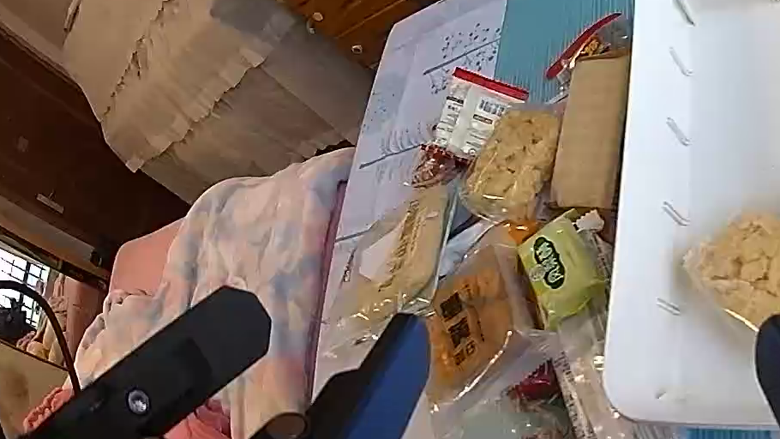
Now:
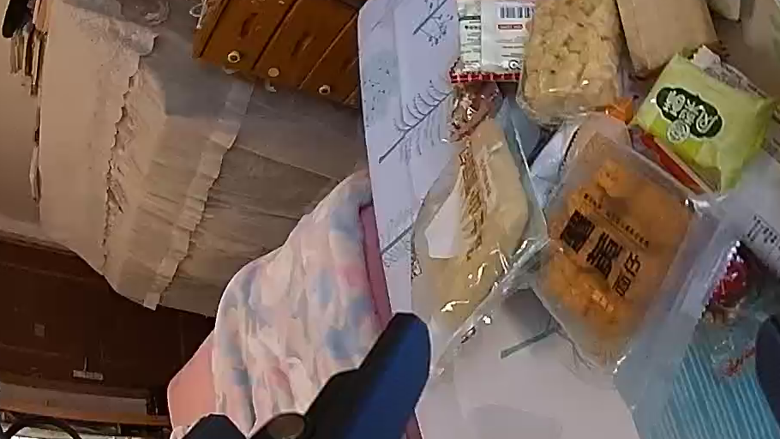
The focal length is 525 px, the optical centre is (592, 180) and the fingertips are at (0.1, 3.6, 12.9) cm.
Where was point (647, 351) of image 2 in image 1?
[463, 406]
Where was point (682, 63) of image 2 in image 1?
[564, 224]
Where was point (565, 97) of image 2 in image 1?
[490, 201]
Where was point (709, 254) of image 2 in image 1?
[517, 364]
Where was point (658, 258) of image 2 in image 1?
[485, 352]
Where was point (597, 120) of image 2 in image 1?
[500, 232]
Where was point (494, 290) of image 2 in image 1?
[388, 319]
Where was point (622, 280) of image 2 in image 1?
[461, 355]
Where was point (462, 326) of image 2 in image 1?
[359, 332]
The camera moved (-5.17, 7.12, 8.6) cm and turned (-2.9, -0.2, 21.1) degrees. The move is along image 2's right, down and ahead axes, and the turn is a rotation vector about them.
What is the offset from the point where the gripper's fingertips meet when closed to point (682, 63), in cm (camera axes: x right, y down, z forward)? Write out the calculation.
Same point in image 1: (564, 224)
Lens distortion: small
Corrected for the turn = (564, 224) rotated by (2.9, 0.2, -21.1) degrees = (579, 205)
Disparity in y = 205 − 63 = 142 px
Pixels from centre = 205 − 180 = 25 px
Depth = (focal length × move down − pixels from centre × move ahead) ÷ disparity = (525 × 7.12 − 25 × 8.6) ÷ 142 = (3738 − 215) ÷ 142 = 3523 ÷ 142 = 24.8 cm
Right of the camera ≈ 4.4 cm
Down from the camera ≈ -5.7 cm
From the fingertips = (right, down, depth) − fingertips = (4.4, -5.7, 24.8) − (0.1, 3.6, 12.9) = (4.3, -9.3, 11.9) cm
If I closed now, would that point be between the fingertips? no
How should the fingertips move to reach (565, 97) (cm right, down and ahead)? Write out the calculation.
Same point in image 1: (490, 201)
Lens distortion: small
Corrected for the turn = (490, 201) rotated by (2.9, 0.2, -21.1) degrees = (502, 210)
Disparity in y = 210 − 97 = 113 px
Pixels from centre = 210 − 180 = 30 px
Depth = (focal length × move down − pixels from centre × move ahead) ÷ disparity = (525 × 7.12 − 30 × 8.6) ÷ 113 = (3738 − 258) ÷ 113 = 3480 ÷ 113 = 30.8 cm
Right of the camera = (x − centre x) × depth ÷ focal length = (565 − 592) × 30.8 ÷ 525 = -1.6 cm
Down from the camera = (y − centre y) × depth ÷ focal length = (97 − 180) × 30.8 ÷ 525 = -4.9 cm
From the fingertips = (right, down, depth) − fingertips = (-1.6, -4.9, 30.8) − (0.1, 3.6, 12.9) = (-1.7, -8.5, 17.9) cm
If I closed now, would that point be between the fingertips? no
